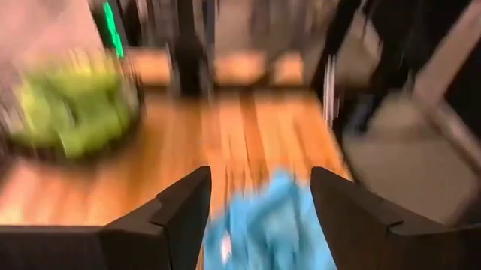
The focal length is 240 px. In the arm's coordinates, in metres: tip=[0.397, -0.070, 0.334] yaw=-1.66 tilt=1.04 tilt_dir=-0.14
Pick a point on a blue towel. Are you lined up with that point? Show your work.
Blue towel: pixel (266, 235)
Where the gripper would land if it went straight down: below the image
Offset right in the image ≈ 0.045 m
Offset up in the image ≈ 0.059 m
Image right, in the arm's axes = (cos(yaw), sin(yaw)) = (cos(-1.66), sin(-1.66)) = (-0.089, -0.996)
Image up, in the arm's axes = (-sin(yaw), cos(yaw)) = (0.996, -0.089)
Move = offset right × image right + offset up × image up = 0.045 × (-0.089, -0.996) + 0.059 × (0.996, -0.089) = (0.055, -0.050) m
Goal = tip + move = (0.397, -0.070) + (0.055, -0.050) = (0.452, -0.120) m
Length of the move = √(0.055² + (-0.050)²) = 0.074 m
Lined up (within 0.02 m)? 0.074 ≥ 0.02, so no
